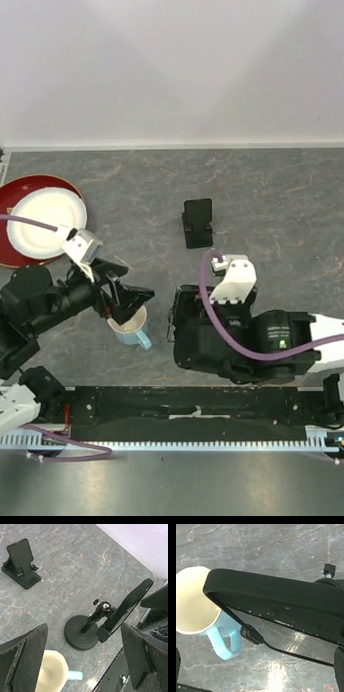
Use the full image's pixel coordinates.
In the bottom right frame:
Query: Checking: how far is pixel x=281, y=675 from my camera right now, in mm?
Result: Pixel x=281, y=675 sits about 381 millimetres away.
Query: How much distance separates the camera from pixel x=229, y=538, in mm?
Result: About 448 millimetres from the camera.
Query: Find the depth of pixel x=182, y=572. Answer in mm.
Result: Looks like 330 millimetres.
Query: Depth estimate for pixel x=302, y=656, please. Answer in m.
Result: Estimated at 0.373 metres.
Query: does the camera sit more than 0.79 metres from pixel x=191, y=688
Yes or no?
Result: No
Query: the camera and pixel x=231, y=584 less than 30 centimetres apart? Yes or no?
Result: Yes
